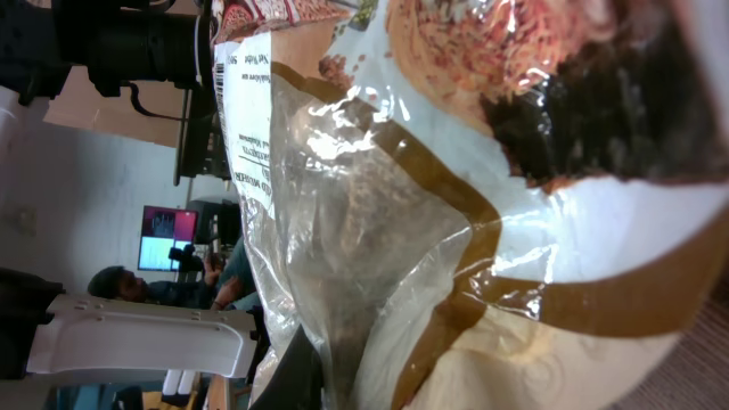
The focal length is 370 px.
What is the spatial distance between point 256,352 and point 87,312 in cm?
17.5

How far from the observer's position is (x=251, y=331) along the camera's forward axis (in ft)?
1.369

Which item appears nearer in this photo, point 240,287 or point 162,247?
point 240,287

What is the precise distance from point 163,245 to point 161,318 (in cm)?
284.9

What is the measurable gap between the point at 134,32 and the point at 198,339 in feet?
0.995

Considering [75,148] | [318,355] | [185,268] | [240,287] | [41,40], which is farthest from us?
[75,148]

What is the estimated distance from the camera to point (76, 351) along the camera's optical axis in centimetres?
34.5

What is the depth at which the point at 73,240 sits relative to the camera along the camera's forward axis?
112.33 inches

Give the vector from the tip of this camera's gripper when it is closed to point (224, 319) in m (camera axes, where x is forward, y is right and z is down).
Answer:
(0.322, -0.154, 0.097)

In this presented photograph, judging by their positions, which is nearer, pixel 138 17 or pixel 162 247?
pixel 138 17

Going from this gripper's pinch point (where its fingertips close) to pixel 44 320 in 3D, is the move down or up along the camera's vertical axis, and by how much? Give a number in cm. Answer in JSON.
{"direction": "down", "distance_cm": 7.1}

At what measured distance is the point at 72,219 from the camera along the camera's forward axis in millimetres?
2844

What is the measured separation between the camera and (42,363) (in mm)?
331

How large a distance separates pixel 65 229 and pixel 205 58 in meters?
3.337

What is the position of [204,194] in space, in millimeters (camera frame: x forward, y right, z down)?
(3370, -1432, -83)

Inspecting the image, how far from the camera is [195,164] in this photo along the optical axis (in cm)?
52.3

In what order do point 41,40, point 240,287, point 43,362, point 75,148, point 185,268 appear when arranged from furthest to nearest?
point 75,148 > point 185,268 > point 240,287 > point 43,362 > point 41,40

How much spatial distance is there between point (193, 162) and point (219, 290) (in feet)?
5.455

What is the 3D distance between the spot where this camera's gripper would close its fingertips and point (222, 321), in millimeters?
366

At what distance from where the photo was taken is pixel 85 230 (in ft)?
9.424

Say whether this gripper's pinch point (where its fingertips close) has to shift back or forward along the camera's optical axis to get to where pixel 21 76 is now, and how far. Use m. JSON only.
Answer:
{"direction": "forward", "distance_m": 0.181}

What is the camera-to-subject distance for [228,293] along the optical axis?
1886 mm

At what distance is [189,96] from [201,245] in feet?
8.581

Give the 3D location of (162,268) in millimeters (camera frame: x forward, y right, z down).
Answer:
(2874, -1555, 508)

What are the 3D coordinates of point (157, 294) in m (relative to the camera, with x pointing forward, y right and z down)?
(2.101, -1.164, 0.522)

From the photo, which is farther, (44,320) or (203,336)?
(203,336)

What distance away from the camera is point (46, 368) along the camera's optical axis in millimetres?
332
